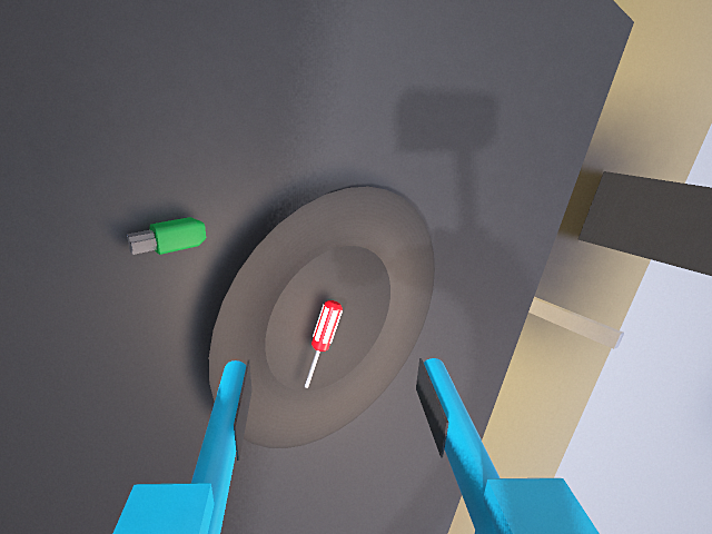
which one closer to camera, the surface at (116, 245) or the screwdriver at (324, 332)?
The surface at (116, 245)
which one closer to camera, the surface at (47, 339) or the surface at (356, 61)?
The surface at (47, 339)
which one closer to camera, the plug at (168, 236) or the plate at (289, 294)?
The plug
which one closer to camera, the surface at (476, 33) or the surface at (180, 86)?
The surface at (180, 86)
